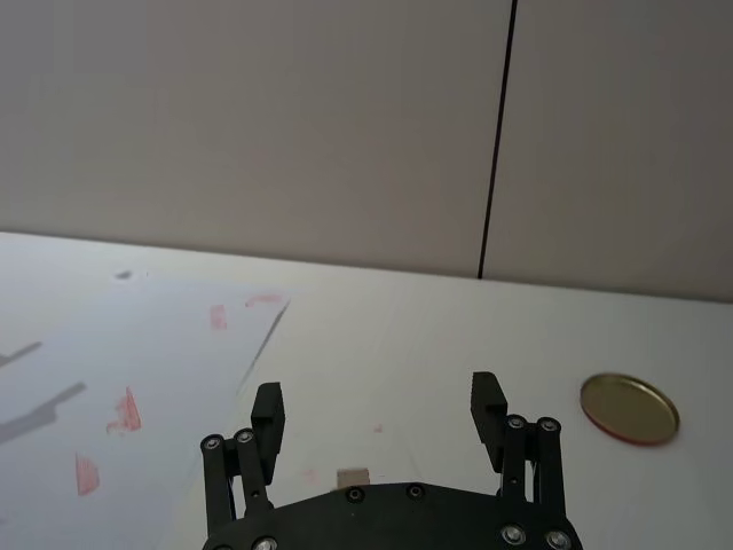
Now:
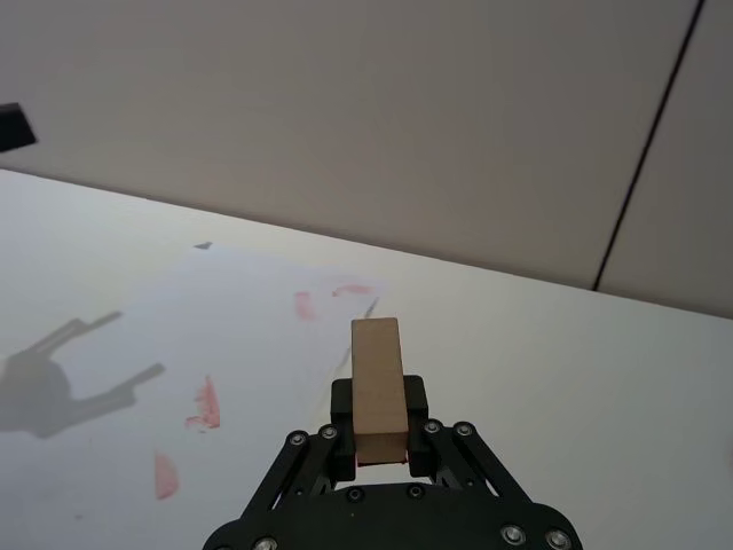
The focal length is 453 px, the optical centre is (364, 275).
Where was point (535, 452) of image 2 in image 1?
[416, 414]
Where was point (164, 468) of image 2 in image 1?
[85, 469]
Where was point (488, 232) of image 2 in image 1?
[381, 237]
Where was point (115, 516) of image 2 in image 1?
[36, 515]
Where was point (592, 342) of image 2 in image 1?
[471, 321]
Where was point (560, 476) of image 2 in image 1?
[435, 430]
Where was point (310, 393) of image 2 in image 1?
[223, 391]
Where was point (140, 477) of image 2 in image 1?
[61, 480]
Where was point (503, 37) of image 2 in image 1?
[363, 72]
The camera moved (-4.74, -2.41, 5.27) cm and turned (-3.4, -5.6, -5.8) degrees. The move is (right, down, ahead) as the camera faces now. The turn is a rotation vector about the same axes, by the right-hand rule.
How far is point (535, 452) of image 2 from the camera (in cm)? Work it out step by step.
Same point in image 1: (416, 414)
Lens distortion: small
Corrected for the turn = (416, 414) rotated by (3.4, 5.6, 5.8) degrees = (447, 394)
Disparity in x = 447 - 535 = -88 px
Pixels from centre = 447 - 364 = 83 px
Depth = (focal length * move right - pixels from centre * move ahead) / disparity = (453 * (-4.74) - 83 * 5.27) / (-88) = (-2147.22 - 437.41) / (-88) = -2584.63 / (-88) = 29.4 cm
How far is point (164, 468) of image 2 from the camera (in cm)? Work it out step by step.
Same point in image 1: (85, 469)
Lens distortion: small
Corrected for the turn = (85, 469) rotated by (3.4, 5.6, 5.8) degrees = (133, 404)
Disparity in y = 404 - 468 = -64 px
Pixels from centre = 404 - 275 = 129 px
Depth = (focal length * move down - pixels from centre * move ahead) / disparity = (453 * (-2.41) - 129 * 5.27) / (-64) = (-1091.73 - 679.83) / (-64) = -1771.56 / (-64) = 27.7 cm
